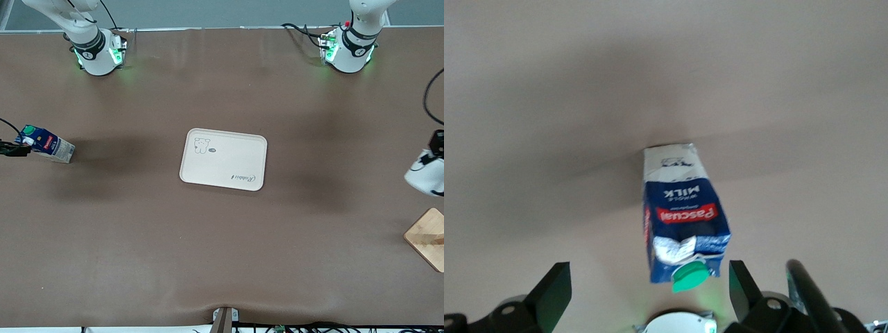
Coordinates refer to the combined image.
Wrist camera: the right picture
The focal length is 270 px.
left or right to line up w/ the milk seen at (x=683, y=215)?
Right.
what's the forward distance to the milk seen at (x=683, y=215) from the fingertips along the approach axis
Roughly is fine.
82mm.
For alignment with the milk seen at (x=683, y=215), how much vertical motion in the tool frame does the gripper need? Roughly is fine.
Up by 7mm.
